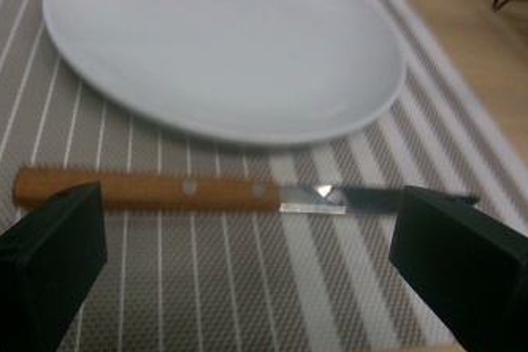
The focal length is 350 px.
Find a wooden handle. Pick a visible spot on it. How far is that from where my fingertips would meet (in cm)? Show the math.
Where the fingertips would meet: at (246, 213), depth ≈ 11.4 cm
Wooden handle: at (133, 191), depth ≈ 12.7 cm
Ahead = object depth - fingertip depth = 12.7 - 11.4 = 1.3 cm
Right of the fingertips ≈ -4.0 cm
Down from the fingertips ≈ -0.7 cm
Total distance = sqrt(ahead^2 + right^2 + down^2) = sqrt(1.3^2 + (-4.0)^2 + (-0.7)^2) = 4.3 cm
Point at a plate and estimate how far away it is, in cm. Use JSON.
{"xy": [251, 72], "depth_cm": 19.4}
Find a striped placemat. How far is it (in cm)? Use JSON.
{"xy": [230, 289], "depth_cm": 12.4}
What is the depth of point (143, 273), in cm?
12.2
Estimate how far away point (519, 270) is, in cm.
6.1
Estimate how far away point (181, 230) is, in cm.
13.3
